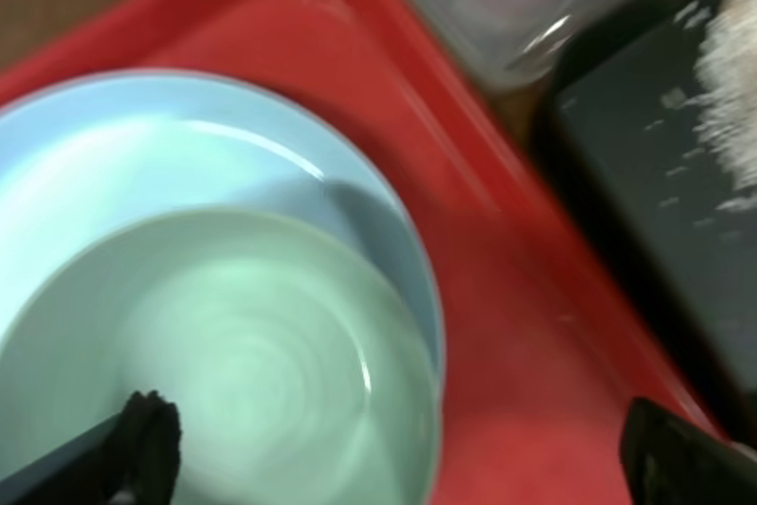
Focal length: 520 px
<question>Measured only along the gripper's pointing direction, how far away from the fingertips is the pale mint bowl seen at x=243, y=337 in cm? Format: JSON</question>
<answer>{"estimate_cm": 7.8}</answer>
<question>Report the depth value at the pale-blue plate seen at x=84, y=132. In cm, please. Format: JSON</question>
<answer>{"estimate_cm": 17.6}</answer>
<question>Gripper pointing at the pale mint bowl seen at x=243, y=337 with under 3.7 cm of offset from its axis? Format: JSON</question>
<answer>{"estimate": false}</answer>
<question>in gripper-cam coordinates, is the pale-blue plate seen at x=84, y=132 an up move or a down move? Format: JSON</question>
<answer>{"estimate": "up"}</answer>
